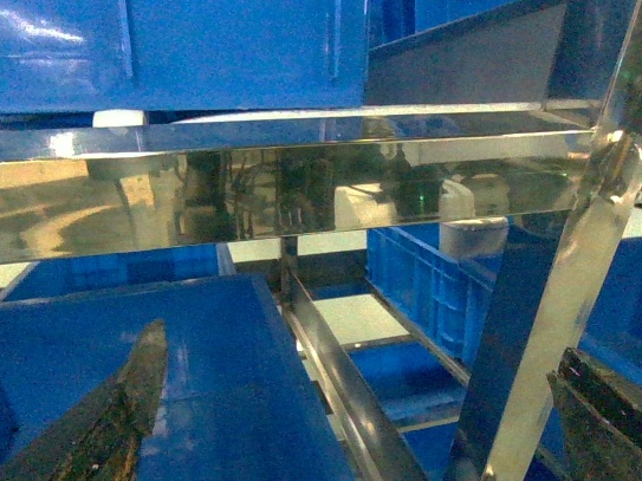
### Determine whether the blue crate seen at (207,374) is positioned farther from the camera than the point at (83,109).
Yes

### What is the depth value of the point at (601,402) (cm)? Digits only.
8.5

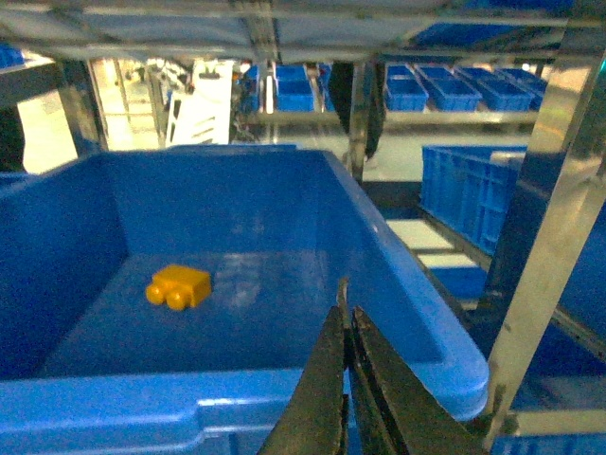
### Determine whether the point at (578,181) is positioned farther from the camera than the yellow block seen at (178,285).
No

### What is the depth value of the blue bin seen at (236,398) (cm)? Digits only.
13.4

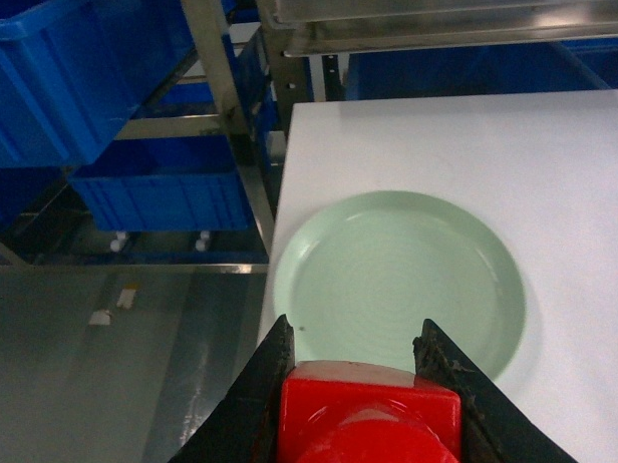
### Determine whether the white table seen at (571,170) is positioned farther from the camera than the green plate seen at (400,281).
Yes

### What is the depth value of the red block seen at (369,426) (cm)? Digits only.
6.0

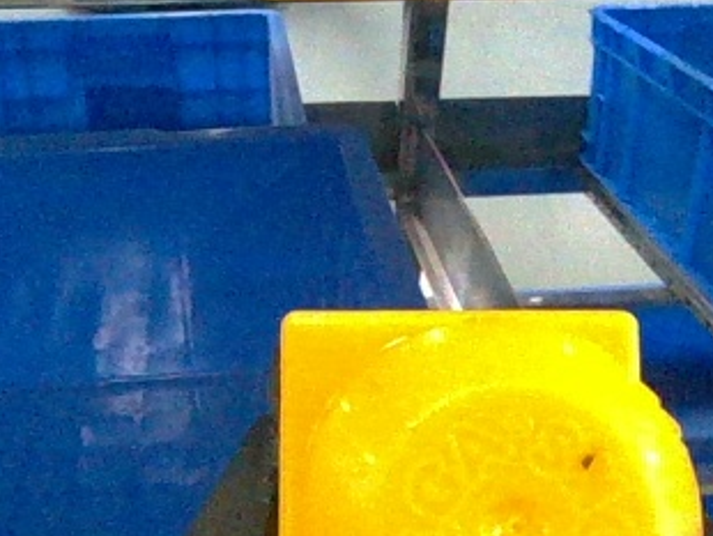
### Determine whether the point at (465,500) is positioned farther from the camera than the point at (428,182).
No

### What is the depth value of the point at (663,507) (cm)? Digits only.
6.5

